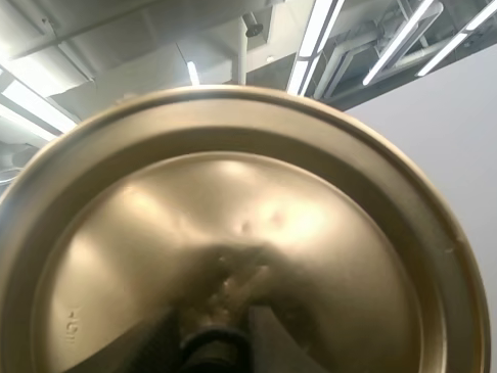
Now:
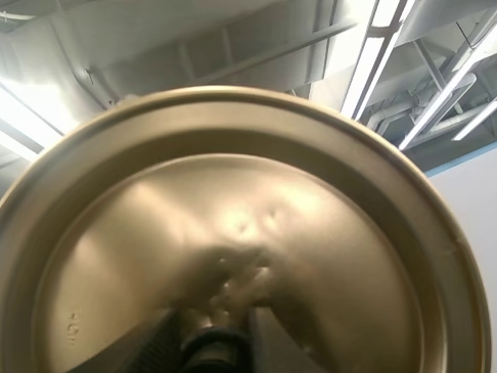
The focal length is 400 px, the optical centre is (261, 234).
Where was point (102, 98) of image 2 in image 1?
[33, 15]
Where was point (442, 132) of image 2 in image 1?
[406, 67]
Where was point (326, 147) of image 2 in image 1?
moved
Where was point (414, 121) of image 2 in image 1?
[379, 54]
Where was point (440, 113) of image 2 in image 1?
[405, 47]
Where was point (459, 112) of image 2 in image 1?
[424, 46]
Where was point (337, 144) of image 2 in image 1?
moved
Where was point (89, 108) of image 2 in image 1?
[19, 27]
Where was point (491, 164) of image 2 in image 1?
[459, 75]
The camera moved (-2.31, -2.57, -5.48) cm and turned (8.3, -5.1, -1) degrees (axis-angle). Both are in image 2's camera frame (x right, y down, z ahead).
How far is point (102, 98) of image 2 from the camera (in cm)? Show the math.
Match in image 1: (33, 15)
Lens distortion: small
Without the rotation = (33, 15) rotated by (-8.3, 5.1, 1) degrees = (93, 89)
Disparity in x = 93 - 102 = -9 px, too small to triangulate
Depth ~ 198.1 cm
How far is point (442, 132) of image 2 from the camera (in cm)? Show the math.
Match in image 1: (406, 67)
Lens distortion: small
Without the rotation = (406, 67) rotated by (-8.3, 5.1, 1) degrees = (442, 130)
Disparity in y = 130 - 132 = -2 px, too small to triangulate
Depth ~ 510.8 cm
